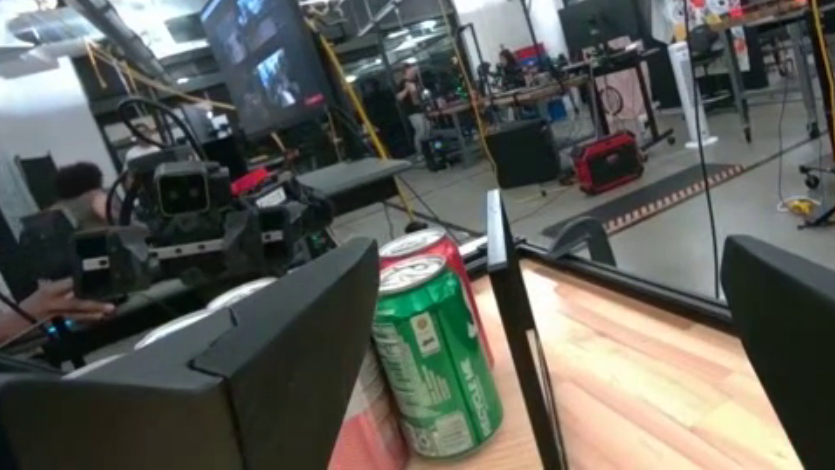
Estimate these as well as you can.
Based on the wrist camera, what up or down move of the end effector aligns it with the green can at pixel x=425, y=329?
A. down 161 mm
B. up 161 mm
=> A. down 161 mm
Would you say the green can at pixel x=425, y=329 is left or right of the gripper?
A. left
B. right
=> A. left
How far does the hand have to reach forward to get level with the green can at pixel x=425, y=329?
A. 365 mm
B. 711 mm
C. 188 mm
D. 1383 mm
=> C. 188 mm
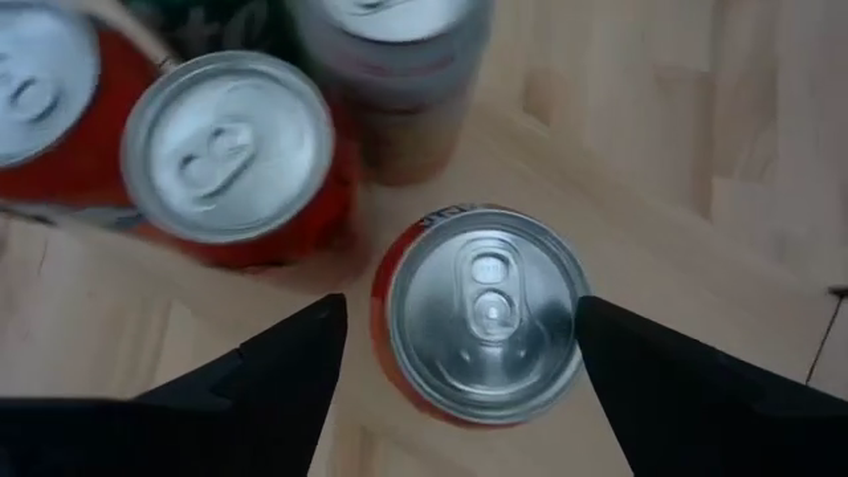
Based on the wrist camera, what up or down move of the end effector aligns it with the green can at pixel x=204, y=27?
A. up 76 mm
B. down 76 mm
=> A. up 76 mm
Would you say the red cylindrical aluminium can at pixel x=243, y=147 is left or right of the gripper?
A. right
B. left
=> B. left
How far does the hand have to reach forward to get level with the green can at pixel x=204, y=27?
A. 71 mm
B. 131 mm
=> A. 71 mm
